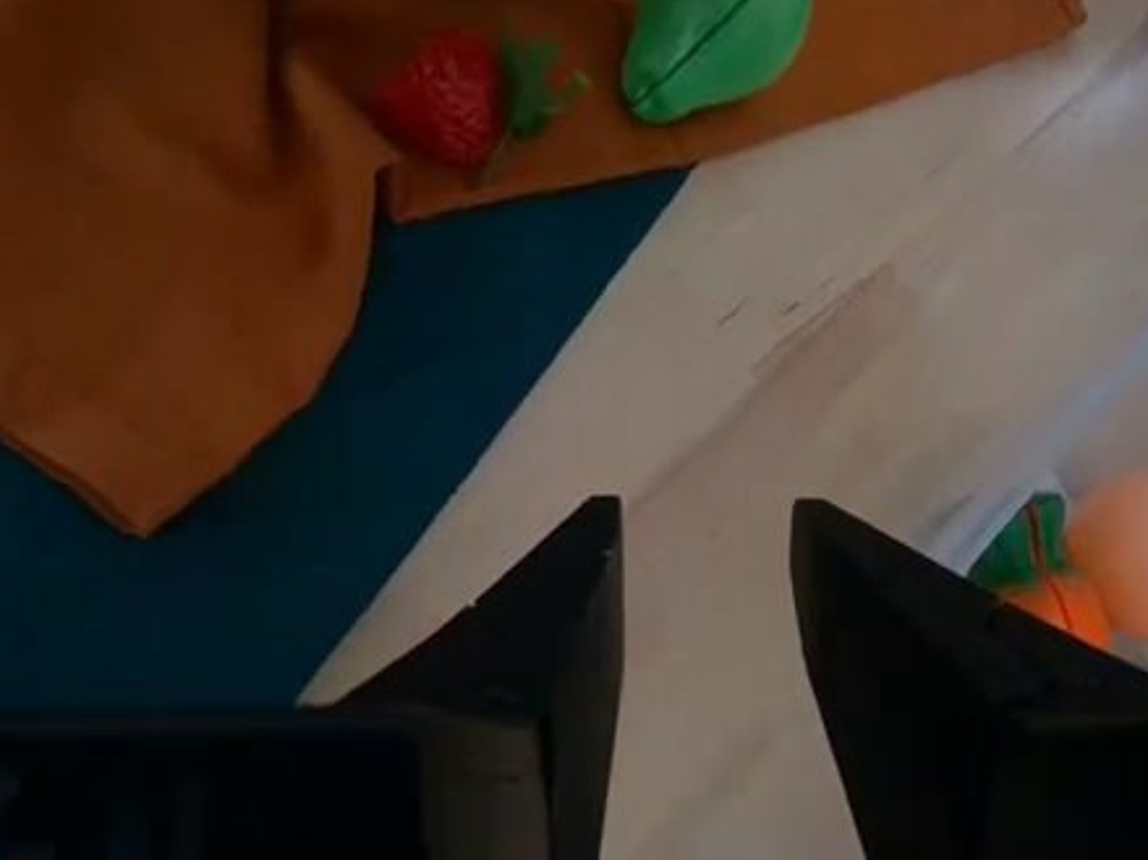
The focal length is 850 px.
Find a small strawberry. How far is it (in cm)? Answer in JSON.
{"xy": [474, 98], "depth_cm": 20.5}
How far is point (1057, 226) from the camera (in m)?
0.328
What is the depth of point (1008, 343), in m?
0.302
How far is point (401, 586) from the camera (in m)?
0.200
